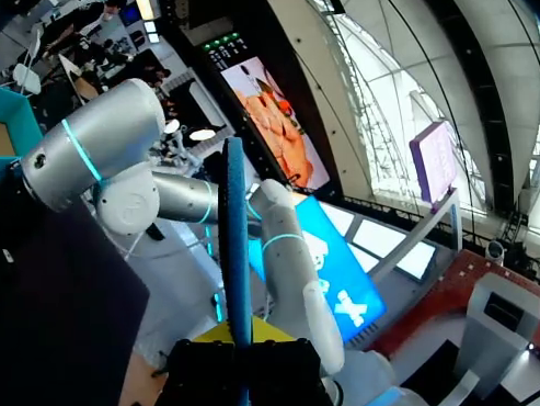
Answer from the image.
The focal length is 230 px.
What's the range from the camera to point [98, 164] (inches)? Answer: 8.0 in.
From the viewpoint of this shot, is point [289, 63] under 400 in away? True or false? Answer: True.
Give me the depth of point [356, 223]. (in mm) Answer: 3950 mm.
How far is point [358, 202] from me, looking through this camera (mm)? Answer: 6324 mm.
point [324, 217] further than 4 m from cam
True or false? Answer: False.
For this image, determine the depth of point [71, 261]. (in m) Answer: 0.510 m.
